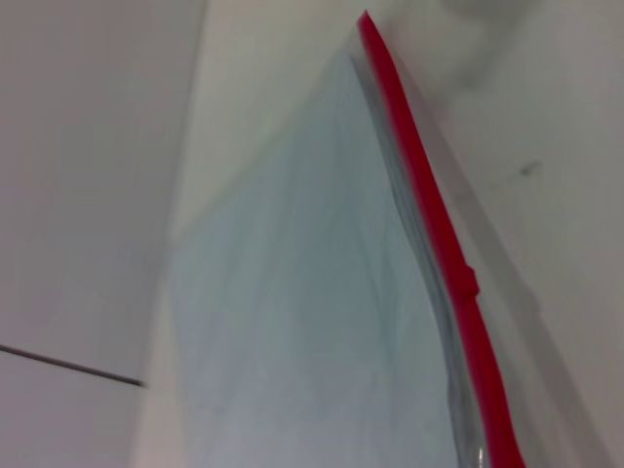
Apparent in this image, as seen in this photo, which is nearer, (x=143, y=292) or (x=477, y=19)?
(x=477, y=19)

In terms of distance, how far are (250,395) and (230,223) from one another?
13.1 cm

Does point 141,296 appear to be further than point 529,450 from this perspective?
Yes

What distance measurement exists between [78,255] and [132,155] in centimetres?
9.4

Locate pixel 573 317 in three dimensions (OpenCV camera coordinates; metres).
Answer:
(0.092, 0.028, 0.207)

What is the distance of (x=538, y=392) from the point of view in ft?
0.675

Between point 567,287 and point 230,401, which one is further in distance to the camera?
point 230,401

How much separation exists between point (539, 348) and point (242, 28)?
393 mm

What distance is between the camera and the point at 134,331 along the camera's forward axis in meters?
0.428

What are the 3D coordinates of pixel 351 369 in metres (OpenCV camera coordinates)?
(0.021, 0.061, 0.275)

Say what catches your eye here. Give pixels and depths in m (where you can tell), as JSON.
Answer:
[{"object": "bag", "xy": [293, 323], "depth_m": 0.319}, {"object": "zipper", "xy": [429, 205]}]

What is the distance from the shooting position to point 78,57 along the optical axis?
0.447 m

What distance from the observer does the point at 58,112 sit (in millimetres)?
424

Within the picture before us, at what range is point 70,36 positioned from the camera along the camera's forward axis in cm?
44.6

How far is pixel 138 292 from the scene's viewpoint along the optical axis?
0.438 meters

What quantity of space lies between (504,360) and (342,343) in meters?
0.085

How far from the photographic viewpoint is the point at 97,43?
0.462 metres

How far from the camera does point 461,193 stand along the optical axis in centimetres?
26.5
